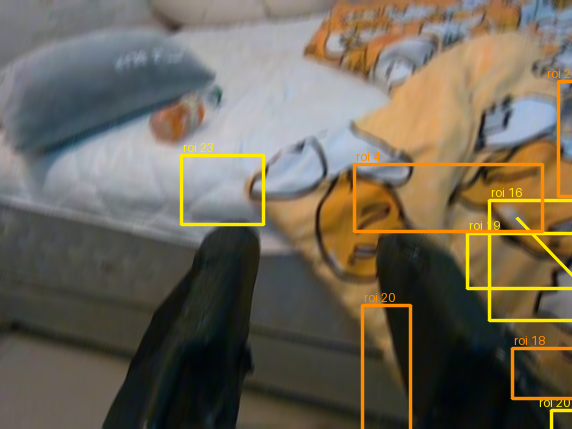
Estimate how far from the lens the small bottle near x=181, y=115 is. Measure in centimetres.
By my estimate, the small bottle near x=181, y=115 is 61.4 cm from the camera.
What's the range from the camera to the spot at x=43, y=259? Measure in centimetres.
The distance from the camera to the spot at x=43, y=259 comes out to 76.3 cm.
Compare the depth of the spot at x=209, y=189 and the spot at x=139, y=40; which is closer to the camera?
When the spot at x=209, y=189 and the spot at x=139, y=40 are compared by distance to the camera, the closer is the spot at x=209, y=189.
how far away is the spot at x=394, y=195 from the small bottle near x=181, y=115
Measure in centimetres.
Measured point to point, the small bottle near x=181, y=115 and the spot at x=394, y=195 are 38.7 cm apart.
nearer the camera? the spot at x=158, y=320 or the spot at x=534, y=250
Weighing the spot at x=158, y=320 against the spot at x=534, y=250 for camera distance, the nearer is the spot at x=158, y=320.
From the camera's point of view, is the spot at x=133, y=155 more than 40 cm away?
Yes.
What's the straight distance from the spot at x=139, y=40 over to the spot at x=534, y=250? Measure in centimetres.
A straight line from the spot at x=139, y=40 to the spot at x=534, y=250 would be 74.5 cm long.
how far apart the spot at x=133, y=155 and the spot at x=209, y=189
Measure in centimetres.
Between the spot at x=133, y=155 and the spot at x=209, y=189, the distance is 18.0 cm.
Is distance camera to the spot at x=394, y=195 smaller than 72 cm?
Yes.
